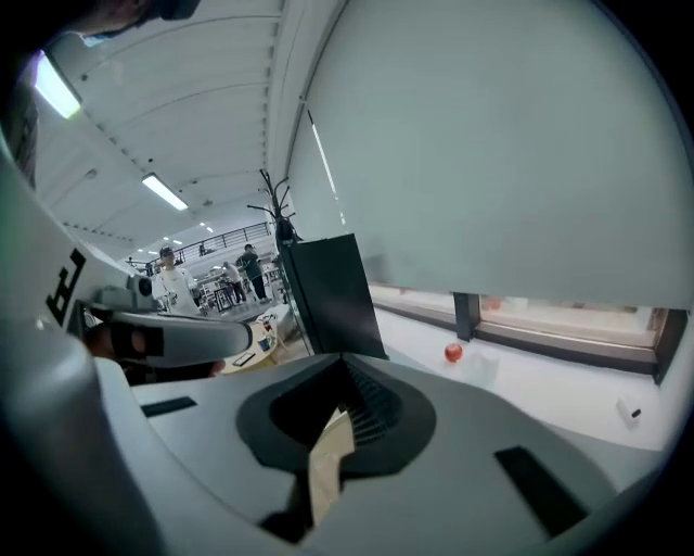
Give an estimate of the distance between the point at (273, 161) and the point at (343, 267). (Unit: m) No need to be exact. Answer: 2.42m
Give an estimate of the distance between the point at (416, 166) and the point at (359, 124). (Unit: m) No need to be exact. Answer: 0.50m
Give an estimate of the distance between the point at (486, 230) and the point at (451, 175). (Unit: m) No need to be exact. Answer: 0.24m
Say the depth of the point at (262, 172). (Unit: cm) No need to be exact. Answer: 102cm
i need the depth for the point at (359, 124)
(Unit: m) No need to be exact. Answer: 0.76m
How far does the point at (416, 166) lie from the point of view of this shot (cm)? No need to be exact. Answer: 59cm
